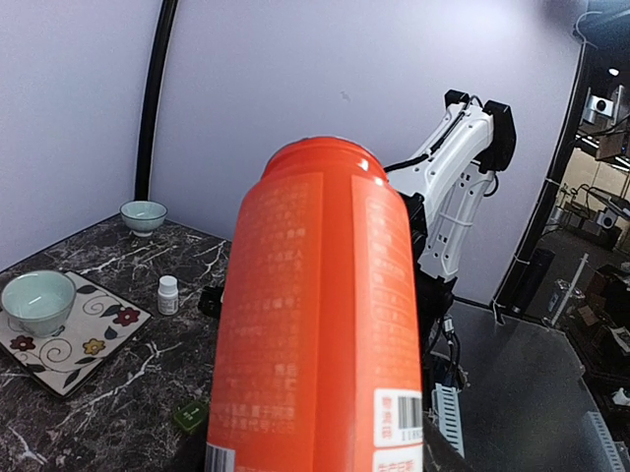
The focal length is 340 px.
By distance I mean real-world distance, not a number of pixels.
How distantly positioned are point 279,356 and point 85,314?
0.52 m

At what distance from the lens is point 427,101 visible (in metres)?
0.66

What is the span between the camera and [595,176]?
59.7cm

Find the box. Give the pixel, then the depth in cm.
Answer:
(191, 415), 33.6 cm

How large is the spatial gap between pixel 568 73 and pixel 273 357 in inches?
33.77

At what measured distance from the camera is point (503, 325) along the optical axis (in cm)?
70.4

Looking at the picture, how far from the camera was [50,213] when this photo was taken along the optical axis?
0.59 metres

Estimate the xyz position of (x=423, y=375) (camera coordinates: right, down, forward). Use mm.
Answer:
(197, 232, 514)

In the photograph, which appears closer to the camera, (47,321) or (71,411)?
(71,411)

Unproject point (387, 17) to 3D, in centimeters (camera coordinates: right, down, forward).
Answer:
(17.5, -47.8, 61.1)

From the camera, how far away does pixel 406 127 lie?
68.9 centimetres

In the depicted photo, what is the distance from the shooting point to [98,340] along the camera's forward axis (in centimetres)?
40.5

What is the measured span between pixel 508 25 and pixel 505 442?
2.633 ft

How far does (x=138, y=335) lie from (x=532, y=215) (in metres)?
0.84

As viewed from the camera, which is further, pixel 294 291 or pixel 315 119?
pixel 315 119

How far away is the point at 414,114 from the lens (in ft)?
2.21

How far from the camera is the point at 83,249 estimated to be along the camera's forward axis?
0.61m

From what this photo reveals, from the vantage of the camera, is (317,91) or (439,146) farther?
(317,91)

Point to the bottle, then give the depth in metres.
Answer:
(315,315), 0.063 metres
